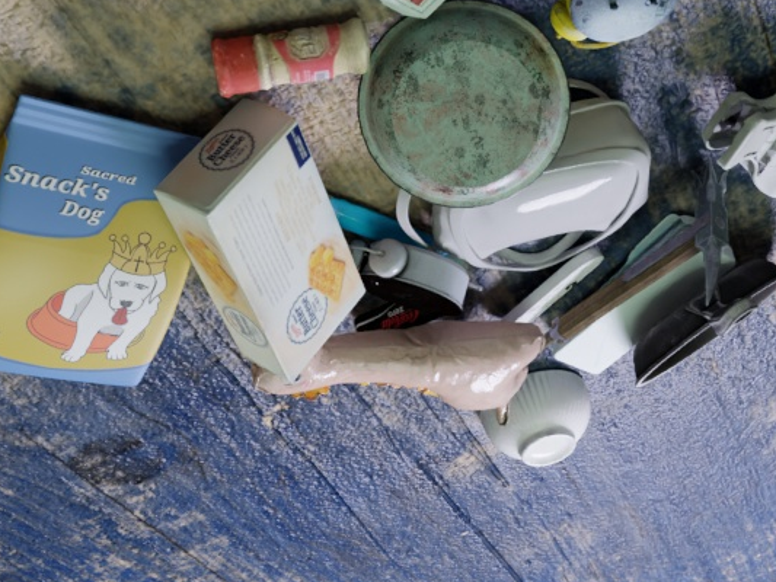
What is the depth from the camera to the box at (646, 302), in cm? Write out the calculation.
Edges: (694, 219), (554, 358)
Physical size across the line of sight ≈ 18.8 cm
Size in pixels = √((694 - 554)² + (358 - 219)²) = 197 px
Focal length ≈ 1340 px
Distance = focal length · physical size / size in pixels = 1340 · 18.8 / 197 = 127.9 cm
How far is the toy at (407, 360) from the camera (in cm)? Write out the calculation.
Edges: (256, 371), (527, 371)
Physical size across the line of sight ≈ 24.3 cm
Size in pixels = 527 - 256 = 271 px
Distance = focal length · physical size / size in pixels = 1340 · 24.3 / 271 = 120.2 cm
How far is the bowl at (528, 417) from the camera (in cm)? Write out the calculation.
Edges: (478, 414), (590, 414)
Physical size across the line of sight ≈ 11.7 cm
Size in pixels = 590 - 478 = 112 px
Distance = focal length · physical size / size in pixels = 1340 · 11.7 / 112 = 140.0 cm
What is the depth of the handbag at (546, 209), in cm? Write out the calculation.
Edges: (458, 259), (627, 105)
Physical size across the line of sight ≈ 19.3 cm
Size in pixels = √((627 - 458)² + (259 - 105)²) = 229 px
Distance = focal length · physical size / size in pixels = 1340 · 19.3 / 229 = 112.9 cm
